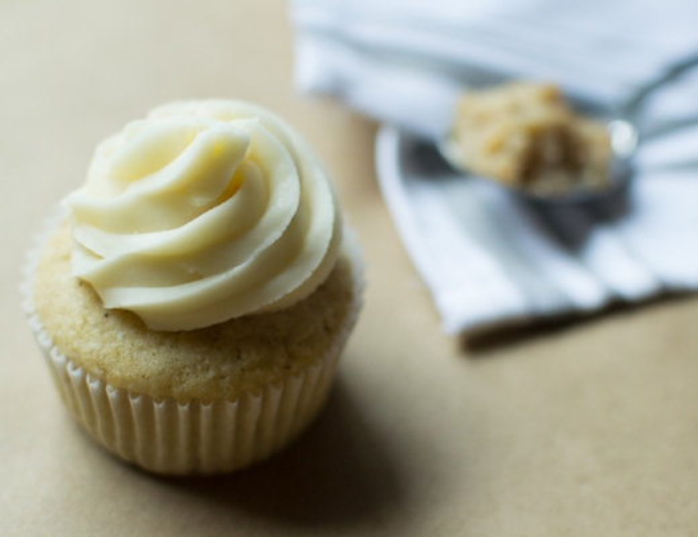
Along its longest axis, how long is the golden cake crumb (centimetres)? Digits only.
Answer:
4.4
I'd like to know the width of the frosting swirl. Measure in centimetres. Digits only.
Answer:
5.1
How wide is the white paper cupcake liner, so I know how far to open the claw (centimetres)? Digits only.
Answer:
5.8
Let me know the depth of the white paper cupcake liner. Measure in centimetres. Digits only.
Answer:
21.4
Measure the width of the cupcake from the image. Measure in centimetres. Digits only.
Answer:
6.4
